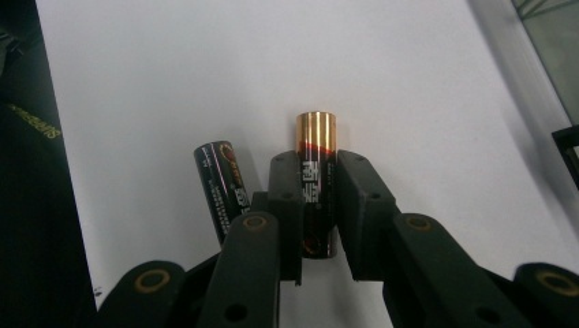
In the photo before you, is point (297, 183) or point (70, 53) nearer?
point (297, 183)

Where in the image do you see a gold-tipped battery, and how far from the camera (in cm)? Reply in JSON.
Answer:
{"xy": [316, 170], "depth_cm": 8.7}

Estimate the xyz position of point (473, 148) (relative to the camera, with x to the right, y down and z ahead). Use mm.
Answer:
(69, -6, 110)

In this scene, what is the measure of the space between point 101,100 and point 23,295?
11.2 cm

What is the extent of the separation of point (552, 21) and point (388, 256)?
4.42 inches

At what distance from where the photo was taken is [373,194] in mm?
72

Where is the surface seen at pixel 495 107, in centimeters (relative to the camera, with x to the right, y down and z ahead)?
(7.8, -2.1, 11.2)

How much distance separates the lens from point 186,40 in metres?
0.12

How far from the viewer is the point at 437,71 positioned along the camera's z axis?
115mm

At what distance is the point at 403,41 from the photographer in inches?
4.62

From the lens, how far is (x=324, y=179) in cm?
8.7

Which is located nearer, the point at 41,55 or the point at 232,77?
the point at 232,77

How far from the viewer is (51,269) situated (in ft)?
0.53

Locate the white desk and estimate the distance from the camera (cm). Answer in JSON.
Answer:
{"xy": [170, 82], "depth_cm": 12.2}

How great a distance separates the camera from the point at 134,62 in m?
0.12

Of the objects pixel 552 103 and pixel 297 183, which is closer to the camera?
pixel 297 183

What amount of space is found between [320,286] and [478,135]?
8.1 centimetres

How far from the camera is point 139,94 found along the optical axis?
0.12 m

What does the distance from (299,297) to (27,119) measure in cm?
24.3
